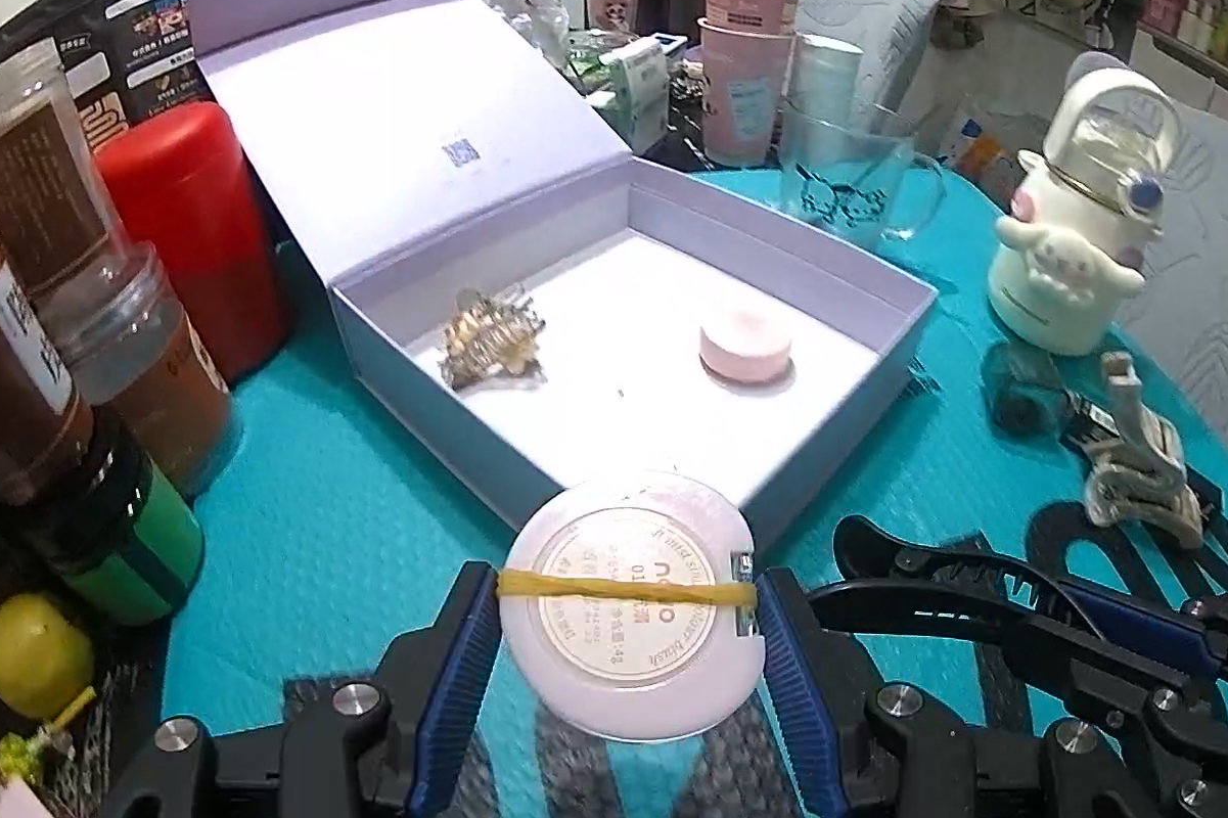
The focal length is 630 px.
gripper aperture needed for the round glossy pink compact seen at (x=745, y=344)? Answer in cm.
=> Approx. 4.7 cm
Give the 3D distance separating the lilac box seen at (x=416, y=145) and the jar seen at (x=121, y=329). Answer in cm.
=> Approx. 19.9 cm
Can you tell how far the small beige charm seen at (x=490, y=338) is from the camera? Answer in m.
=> Approx. 0.314 m
